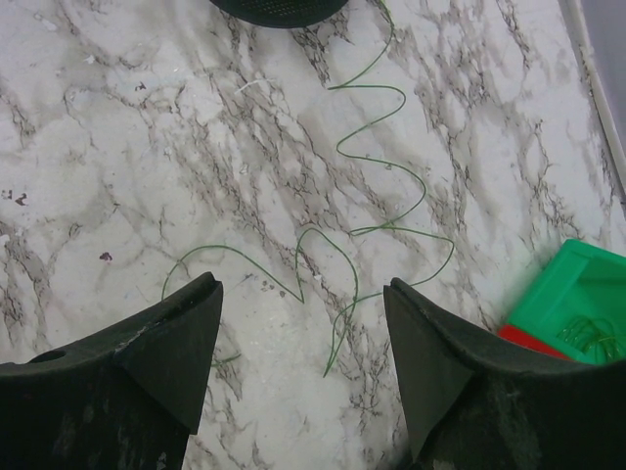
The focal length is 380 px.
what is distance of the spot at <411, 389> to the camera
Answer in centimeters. About 11.0 cm
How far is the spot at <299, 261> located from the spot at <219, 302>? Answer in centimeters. About 21.2 cm
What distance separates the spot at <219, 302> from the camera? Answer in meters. About 0.154 m
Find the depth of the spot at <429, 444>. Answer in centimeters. About 9.2 cm
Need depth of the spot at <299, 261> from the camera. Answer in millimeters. About 365 mm
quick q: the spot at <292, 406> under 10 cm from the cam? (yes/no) No
